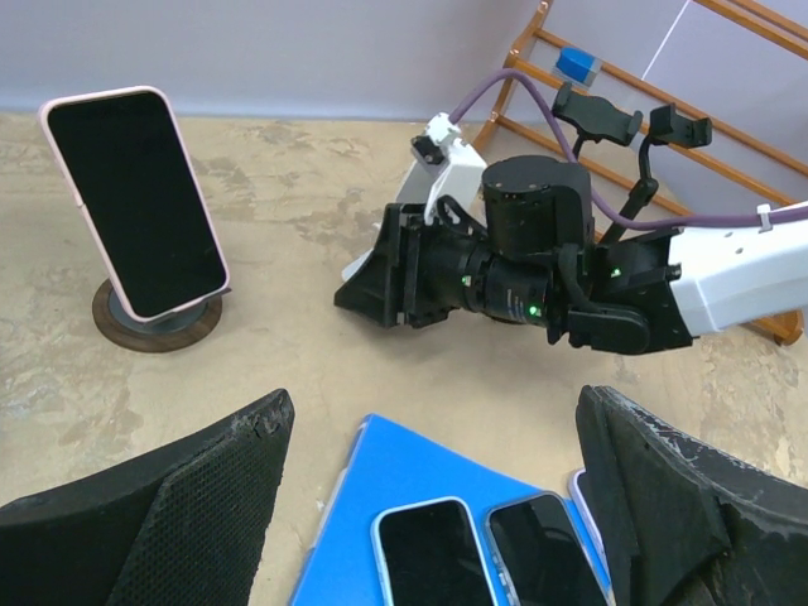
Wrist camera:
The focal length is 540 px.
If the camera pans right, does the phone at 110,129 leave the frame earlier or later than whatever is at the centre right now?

earlier

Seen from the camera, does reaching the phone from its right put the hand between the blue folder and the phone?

yes

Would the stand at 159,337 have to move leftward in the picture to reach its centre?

no

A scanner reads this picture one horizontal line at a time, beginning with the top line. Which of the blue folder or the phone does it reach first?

the phone

